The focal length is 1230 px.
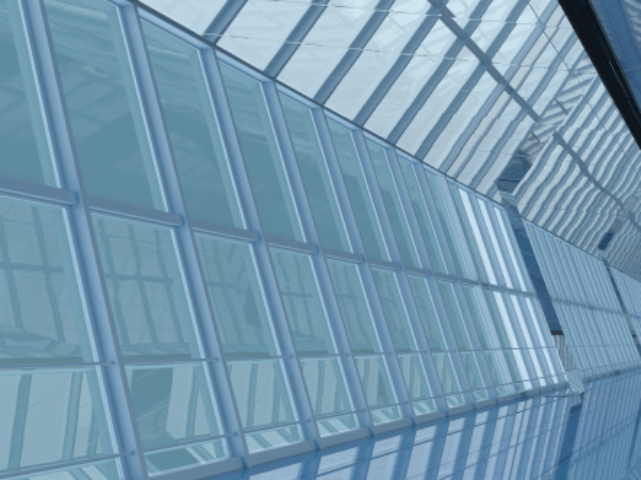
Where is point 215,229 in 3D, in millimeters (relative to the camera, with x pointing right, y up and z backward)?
(-1059, 141, -13121)

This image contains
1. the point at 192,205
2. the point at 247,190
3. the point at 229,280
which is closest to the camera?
the point at 247,190

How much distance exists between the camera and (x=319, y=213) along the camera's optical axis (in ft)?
111

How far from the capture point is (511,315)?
2584 cm

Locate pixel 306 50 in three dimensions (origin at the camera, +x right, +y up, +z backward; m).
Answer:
(-0.18, 2.12, -13.93)

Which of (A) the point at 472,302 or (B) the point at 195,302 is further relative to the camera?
(A) the point at 472,302

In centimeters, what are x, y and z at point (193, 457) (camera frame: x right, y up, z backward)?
(-301, -511, -3310)

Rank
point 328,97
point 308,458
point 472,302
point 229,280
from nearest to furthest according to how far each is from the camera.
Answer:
point 308,458, point 328,97, point 229,280, point 472,302

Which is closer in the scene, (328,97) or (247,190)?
(247,190)

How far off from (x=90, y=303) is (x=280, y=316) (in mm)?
4007

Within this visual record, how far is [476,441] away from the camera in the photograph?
13.5 meters

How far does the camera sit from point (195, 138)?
36576 millimetres

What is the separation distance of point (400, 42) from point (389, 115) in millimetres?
5674

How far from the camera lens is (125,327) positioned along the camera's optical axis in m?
35.6

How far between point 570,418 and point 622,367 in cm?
2771

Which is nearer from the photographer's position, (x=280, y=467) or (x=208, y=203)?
(x=280, y=467)

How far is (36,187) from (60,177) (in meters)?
0.57

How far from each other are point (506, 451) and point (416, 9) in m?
4.15

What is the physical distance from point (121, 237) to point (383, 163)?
25.5 ft

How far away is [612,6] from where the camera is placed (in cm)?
1000

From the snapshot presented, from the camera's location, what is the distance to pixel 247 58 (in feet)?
49.9

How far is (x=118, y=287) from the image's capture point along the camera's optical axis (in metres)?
36.2

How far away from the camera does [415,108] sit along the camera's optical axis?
56.0 ft
